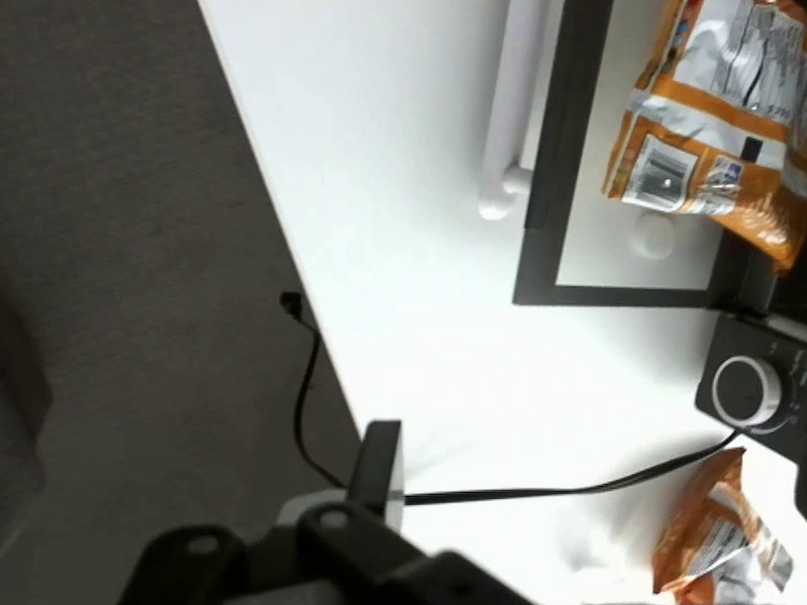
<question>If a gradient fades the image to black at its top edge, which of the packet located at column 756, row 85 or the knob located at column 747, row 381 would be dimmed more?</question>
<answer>the packet</answer>
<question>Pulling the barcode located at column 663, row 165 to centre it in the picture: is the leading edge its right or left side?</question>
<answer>left</answer>
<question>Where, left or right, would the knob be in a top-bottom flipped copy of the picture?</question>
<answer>right</answer>
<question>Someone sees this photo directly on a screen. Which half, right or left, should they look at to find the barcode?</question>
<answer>right</answer>
